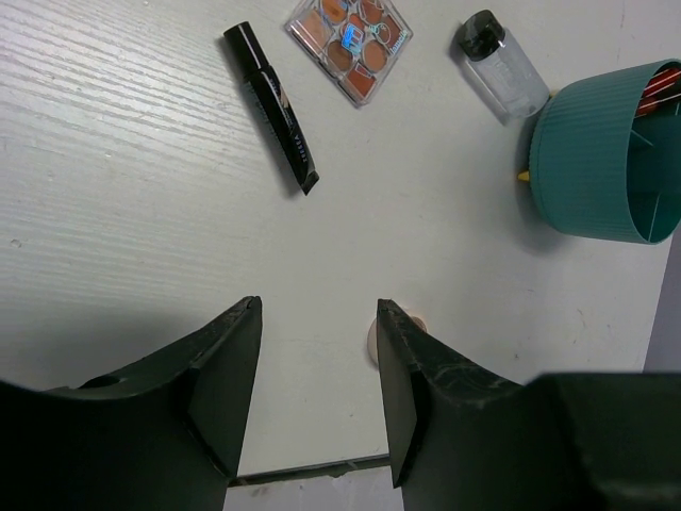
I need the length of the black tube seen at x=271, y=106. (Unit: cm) 9.6
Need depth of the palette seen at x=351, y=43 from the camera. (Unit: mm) 268
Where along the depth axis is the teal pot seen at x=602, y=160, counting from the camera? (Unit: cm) 32.1
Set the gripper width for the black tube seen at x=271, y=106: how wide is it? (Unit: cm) 1.5
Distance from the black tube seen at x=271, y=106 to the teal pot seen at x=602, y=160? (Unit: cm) 25.9
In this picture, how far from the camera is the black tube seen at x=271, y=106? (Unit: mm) 234
